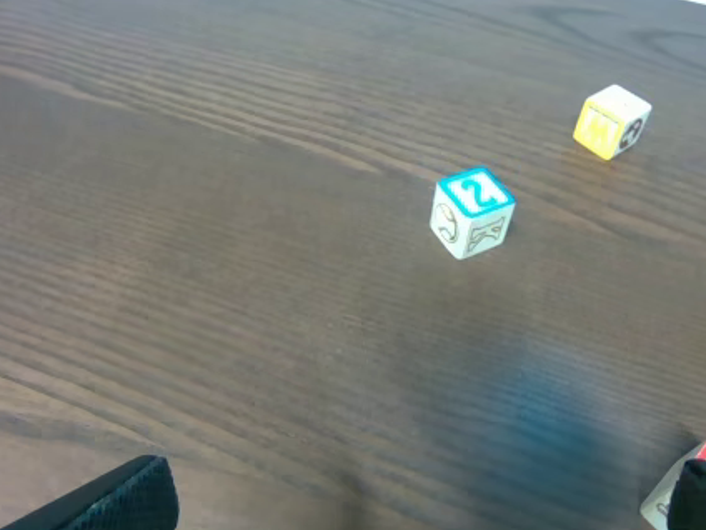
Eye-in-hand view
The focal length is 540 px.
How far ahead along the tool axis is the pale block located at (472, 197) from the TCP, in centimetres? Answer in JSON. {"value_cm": 18.4}
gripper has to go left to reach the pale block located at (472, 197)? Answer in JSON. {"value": false}
